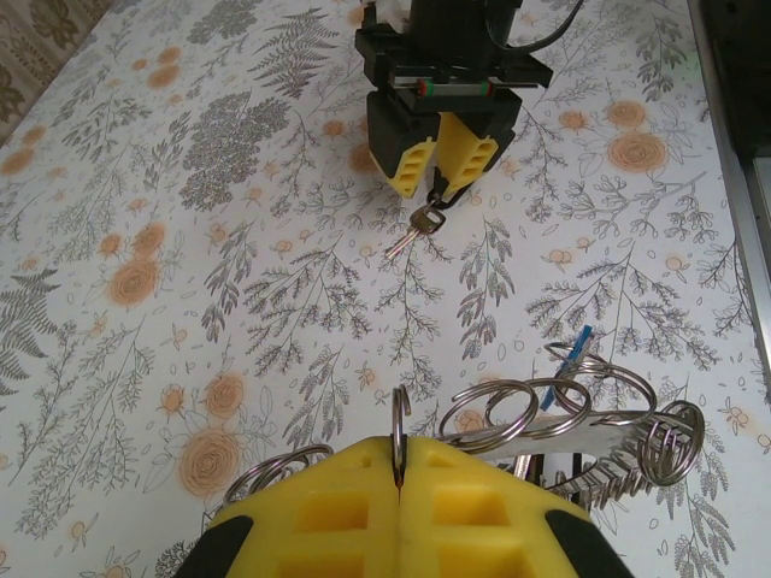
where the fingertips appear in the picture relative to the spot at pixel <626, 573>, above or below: Above
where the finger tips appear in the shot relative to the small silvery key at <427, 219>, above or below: Below
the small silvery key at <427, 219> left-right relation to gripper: Right
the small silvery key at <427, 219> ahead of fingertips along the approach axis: 0.26 meters
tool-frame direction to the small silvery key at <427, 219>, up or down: Down
